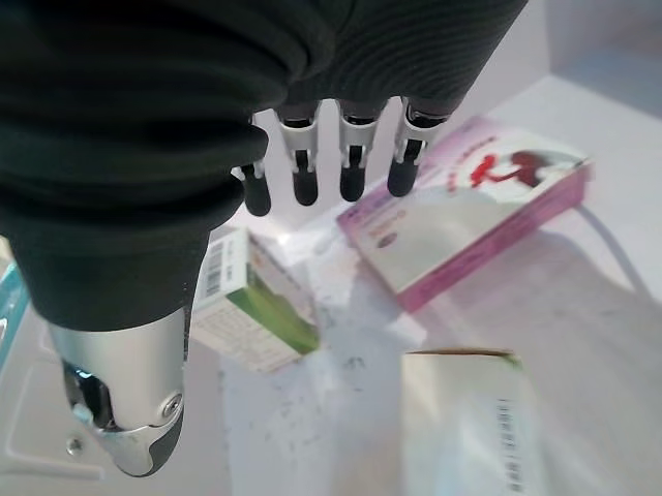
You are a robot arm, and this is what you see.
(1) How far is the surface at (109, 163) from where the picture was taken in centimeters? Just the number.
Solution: 4.0
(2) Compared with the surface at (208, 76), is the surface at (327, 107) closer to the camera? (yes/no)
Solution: no
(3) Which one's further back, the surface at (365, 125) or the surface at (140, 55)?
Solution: surface at (365, 125)
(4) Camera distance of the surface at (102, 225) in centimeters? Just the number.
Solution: 4.4
